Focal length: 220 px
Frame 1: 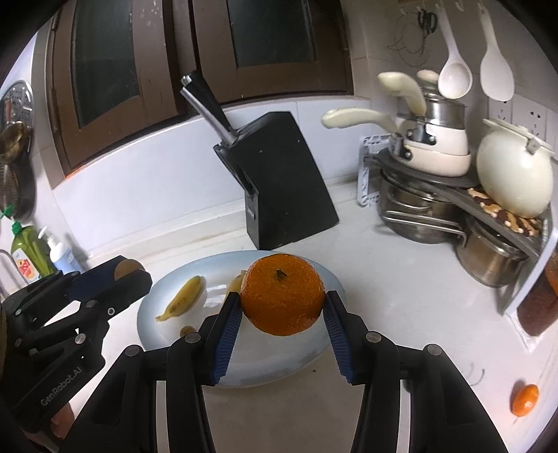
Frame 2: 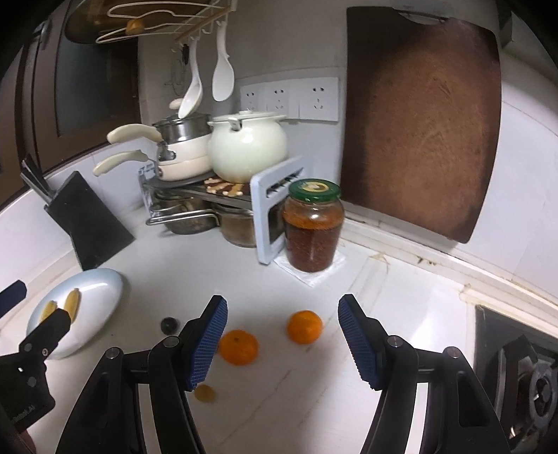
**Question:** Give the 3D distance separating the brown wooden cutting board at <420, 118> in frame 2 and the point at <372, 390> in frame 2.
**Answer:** Roughly 38.8 centimetres in a straight line.

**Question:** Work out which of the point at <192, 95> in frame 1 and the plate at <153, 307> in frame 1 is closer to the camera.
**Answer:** Closer: the point at <192, 95> in frame 1

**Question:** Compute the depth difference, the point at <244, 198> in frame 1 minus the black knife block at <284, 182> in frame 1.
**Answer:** The point at <244, 198> in frame 1 sits 7.5 centimetres further back.

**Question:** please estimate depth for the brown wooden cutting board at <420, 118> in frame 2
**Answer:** It's roughly 25.5 centimetres from the lens.

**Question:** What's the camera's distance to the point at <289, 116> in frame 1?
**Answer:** It's 27.5 centimetres away.

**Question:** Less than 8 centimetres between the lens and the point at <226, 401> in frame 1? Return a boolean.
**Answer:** False

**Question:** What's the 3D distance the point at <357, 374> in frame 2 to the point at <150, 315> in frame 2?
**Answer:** Just about 32.6 centimetres.

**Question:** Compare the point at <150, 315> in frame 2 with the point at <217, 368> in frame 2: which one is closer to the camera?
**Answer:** Pretty sure it's the point at <217, 368> in frame 2.

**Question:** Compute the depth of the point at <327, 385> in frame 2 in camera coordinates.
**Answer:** The point at <327, 385> in frame 2 sits about 20.3 centimetres away.

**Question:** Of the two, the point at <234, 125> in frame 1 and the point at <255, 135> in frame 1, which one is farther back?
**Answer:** the point at <234, 125> in frame 1

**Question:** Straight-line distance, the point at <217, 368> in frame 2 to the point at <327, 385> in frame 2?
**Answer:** Just about 13.9 centimetres.

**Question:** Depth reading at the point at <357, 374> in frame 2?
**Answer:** Depth: 21.0 centimetres.

